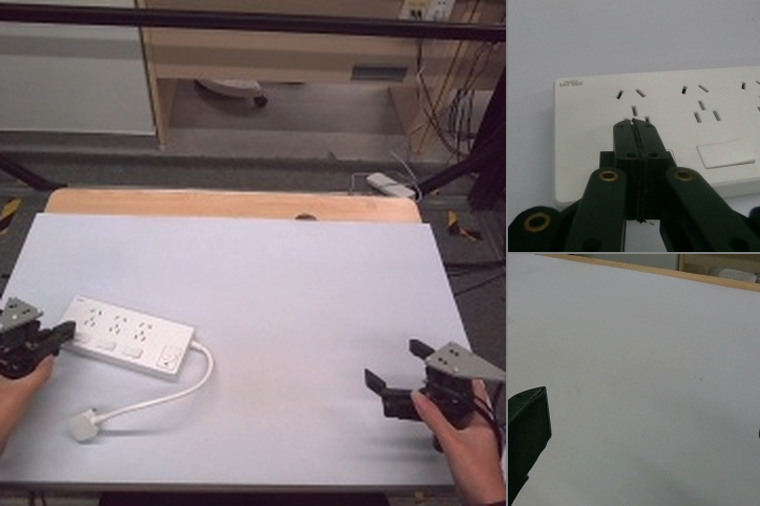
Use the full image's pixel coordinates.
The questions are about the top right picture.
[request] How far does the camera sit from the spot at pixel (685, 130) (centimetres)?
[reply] roughly 13.8cm
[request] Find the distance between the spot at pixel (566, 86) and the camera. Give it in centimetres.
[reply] roughly 14.5cm
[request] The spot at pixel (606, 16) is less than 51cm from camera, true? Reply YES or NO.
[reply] YES
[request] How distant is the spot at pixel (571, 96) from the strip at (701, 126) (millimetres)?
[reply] roughly 82mm
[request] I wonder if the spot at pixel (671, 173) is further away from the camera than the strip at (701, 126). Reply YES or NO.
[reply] NO
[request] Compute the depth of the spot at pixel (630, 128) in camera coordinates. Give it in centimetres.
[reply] roughly 9.8cm
